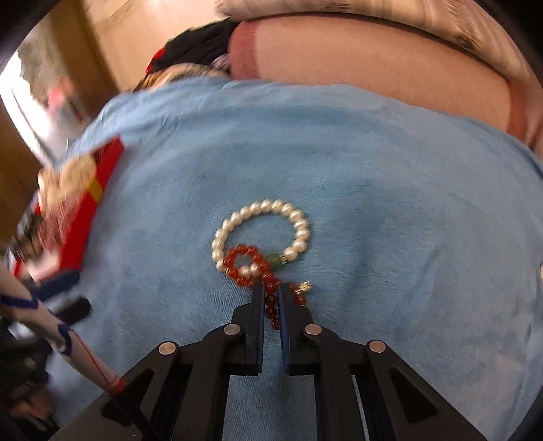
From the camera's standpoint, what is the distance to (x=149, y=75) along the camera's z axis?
1.592ft

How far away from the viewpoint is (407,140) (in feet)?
0.62

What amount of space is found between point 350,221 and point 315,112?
6.99 inches

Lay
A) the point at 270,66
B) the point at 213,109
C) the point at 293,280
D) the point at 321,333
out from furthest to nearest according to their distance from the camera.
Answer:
the point at 270,66 > the point at 213,109 > the point at 293,280 > the point at 321,333

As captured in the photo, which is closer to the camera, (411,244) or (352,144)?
(411,244)

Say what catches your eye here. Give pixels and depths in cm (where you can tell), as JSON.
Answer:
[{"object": "blue cloth", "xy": [373, 170], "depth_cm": 16.8}, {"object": "red bracelet", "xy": [272, 299]}, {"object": "pearl bracelet", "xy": [261, 234]}]

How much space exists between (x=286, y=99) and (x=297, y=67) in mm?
165

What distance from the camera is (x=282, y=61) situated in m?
0.34

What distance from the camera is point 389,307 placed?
0.11 m

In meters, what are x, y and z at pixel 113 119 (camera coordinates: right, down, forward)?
(-0.460, -0.340, 0.419)

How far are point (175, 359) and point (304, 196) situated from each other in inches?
5.64

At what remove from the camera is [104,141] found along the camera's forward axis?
0.34 metres

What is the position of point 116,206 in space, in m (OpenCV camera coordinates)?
(-0.182, -0.034, 0.202)

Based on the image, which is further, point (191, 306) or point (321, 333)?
point (191, 306)

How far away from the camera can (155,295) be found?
5.48 inches

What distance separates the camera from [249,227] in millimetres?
161

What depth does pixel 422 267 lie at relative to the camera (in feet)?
0.39

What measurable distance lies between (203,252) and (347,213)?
114 mm
